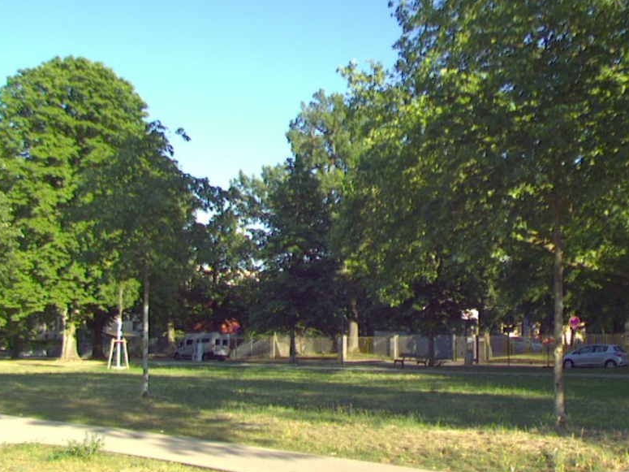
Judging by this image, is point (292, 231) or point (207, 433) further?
point (292, 231)

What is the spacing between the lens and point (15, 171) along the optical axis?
47.7 meters

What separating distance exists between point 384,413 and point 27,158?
141 ft

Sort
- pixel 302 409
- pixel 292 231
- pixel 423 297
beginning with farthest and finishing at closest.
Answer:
1. pixel 292 231
2. pixel 423 297
3. pixel 302 409

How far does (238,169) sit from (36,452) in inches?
2361

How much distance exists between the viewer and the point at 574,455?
877cm

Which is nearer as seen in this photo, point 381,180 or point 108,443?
point 108,443

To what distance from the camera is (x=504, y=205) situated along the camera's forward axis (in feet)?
34.4

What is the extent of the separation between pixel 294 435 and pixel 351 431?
81 cm

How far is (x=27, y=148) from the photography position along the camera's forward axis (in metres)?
52.5

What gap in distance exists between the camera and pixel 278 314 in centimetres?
4420

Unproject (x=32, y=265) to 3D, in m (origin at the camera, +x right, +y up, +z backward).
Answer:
(-17.15, -1.80, -49.57)

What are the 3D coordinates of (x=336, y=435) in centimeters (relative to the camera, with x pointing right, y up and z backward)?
(30, -269, -1102)

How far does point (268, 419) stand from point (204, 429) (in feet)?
3.60

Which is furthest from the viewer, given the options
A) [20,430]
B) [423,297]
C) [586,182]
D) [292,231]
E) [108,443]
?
[292,231]

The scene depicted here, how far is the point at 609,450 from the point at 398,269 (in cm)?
2079

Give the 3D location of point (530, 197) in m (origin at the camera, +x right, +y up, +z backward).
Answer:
(2.62, 0.44, -9.87)

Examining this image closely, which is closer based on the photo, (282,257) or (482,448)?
(482,448)

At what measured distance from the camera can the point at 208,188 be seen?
18.3 m

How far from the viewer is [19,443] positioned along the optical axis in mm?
11461

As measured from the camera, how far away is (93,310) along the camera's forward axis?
175ft

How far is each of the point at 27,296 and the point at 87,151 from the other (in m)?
10.7

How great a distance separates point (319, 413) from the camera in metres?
14.1
